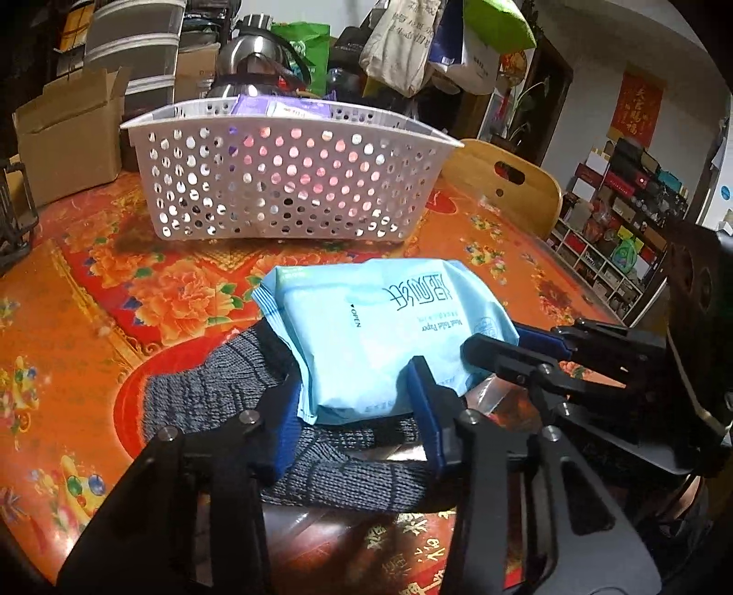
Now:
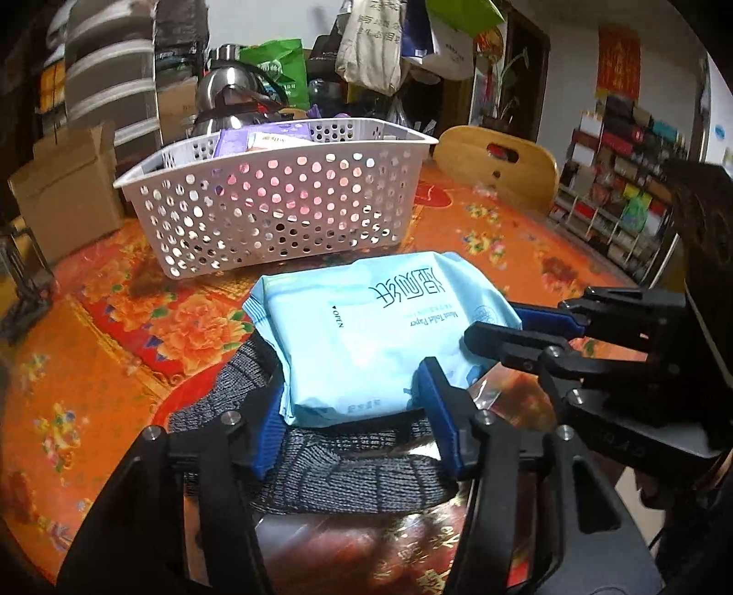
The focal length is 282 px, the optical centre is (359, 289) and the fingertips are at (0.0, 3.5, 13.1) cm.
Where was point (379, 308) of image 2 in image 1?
[392, 310]
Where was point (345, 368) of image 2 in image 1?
[363, 369]
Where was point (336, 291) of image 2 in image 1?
[352, 289]
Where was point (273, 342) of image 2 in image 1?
[287, 338]
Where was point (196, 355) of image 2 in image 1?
[177, 325]
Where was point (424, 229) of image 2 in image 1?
[428, 233]
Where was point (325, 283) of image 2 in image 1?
[343, 281]
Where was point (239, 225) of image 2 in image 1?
[245, 192]
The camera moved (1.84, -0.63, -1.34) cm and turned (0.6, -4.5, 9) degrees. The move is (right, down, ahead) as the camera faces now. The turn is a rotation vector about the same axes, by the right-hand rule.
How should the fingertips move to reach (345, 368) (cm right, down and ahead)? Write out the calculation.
Match in image 1: (363, 369)
Lens distortion: small
Corrected for the turn = (363, 369) rotated by (-0.6, 4.5, -9) degrees = (398, 369)
Disparity in x = 398 - 345 = 53 px
Pixels from centre = 398 - 359 = 39 px
Depth = (focal length * move right - pixels from centre * move ahead) / disparity = (282 * 1.84 - 39 * (-1.34)) / 53 = (518.88 - (-52.26)) / 53 = 571.14 / 53 = 10.8 cm
Right of the camera = (x - centre x) * depth / focal length = (345 - 359) * 10.8 / 282 = -0.5 cm
Down from the camera = (y - centre y) * depth / focal length = (368 - 289) * 10.8 / 282 = 3.0 cm
Offset = (right, down, depth) - fingertips = (-0.5, 3.0, 10.8) - (0.0, 3.5, 13.1) = (-0.5, -0.5, -2.3) cm
If I closed now, would that point be between the fingertips? yes
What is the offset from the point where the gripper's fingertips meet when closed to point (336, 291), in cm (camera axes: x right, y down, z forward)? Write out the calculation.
Match in image 1: (352, 289)
Lens distortion: small
Corrected for the turn = (352, 289) rotated by (-0.6, 4.5, -9) degrees = (374, 291)
Disparity in x = 374 - 336 = 38 px
Pixels from centre = 374 - 359 = 15 px
Depth = (focal length * move right - pixels from centre * move ahead) / disparity = (282 * 1.84 - 15 * (-1.34)) / 38 = (518.88 - (-20.1)) / 38 = 538.98 / 38 = 14.2 cm
Right of the camera = (x - centre x) * depth / focal length = (336 - 359) * 14.2 / 282 = -1.2 cm
Down from the camera = (y - centre y) * depth / focal length = (291 - 289) * 14.2 / 282 = 0.1 cm
Offset = (right, down, depth) - fingertips = (-1.2, 0.1, 14.2) - (0.0, 3.5, 13.1) = (-1.2, -3.4, 1.1) cm
If I closed now, would that point be between the fingertips? no
